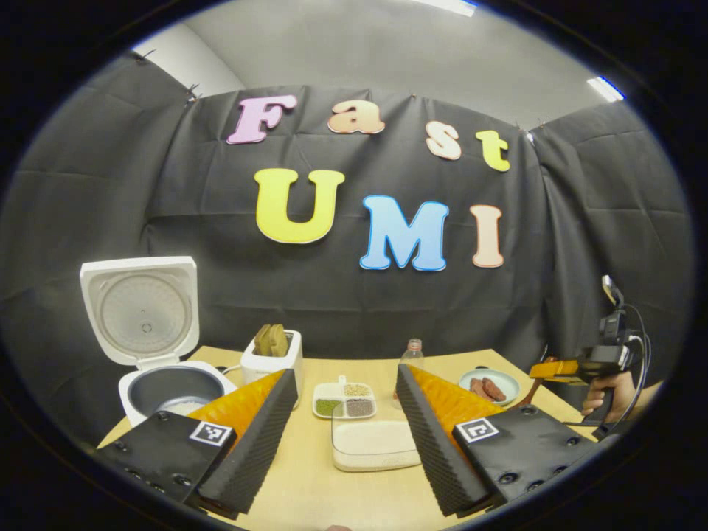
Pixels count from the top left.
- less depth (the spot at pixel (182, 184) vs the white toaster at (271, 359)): white toaster at (271, 359)
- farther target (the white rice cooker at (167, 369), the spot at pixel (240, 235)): spot at pixel (240, 235)
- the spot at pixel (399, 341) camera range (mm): 952
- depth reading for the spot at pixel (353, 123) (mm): 879
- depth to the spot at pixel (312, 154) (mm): 868
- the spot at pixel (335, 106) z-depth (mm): 858
